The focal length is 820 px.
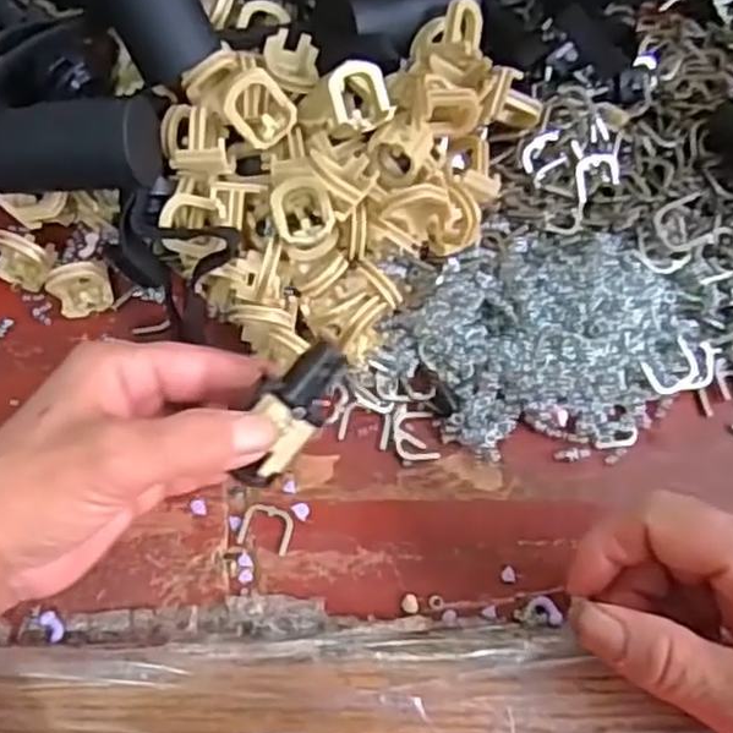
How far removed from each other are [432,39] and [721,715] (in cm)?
24.7

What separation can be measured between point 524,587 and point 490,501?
3.3cm

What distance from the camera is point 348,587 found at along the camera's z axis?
0.977 ft

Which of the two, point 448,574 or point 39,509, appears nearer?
point 39,509

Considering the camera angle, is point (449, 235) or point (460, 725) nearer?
point (460, 725)

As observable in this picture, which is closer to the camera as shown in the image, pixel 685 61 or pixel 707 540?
pixel 707 540

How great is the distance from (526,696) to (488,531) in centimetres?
5.8

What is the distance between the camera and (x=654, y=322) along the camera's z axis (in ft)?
1.057

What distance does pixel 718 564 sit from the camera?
234mm

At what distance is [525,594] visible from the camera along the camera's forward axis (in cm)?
30.3

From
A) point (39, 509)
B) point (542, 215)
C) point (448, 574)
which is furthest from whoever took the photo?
point (542, 215)

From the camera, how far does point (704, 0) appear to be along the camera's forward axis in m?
0.372

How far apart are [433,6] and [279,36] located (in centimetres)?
6.0

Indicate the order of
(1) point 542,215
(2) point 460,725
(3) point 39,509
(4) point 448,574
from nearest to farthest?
(3) point 39,509, (2) point 460,725, (4) point 448,574, (1) point 542,215

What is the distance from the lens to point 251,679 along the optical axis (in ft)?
0.896

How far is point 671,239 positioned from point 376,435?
0.438ft

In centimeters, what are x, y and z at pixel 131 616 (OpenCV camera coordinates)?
(-8.5, 9.1, 28.6)

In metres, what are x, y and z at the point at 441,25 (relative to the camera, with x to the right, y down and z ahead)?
(0.027, -0.130, 0.323)

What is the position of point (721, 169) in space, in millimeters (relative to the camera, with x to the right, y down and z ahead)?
(136, -76, 341)

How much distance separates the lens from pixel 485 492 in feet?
1.027

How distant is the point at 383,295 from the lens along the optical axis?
12.15 inches

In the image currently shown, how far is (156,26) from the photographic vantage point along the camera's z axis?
276 millimetres

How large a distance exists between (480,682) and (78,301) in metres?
0.204
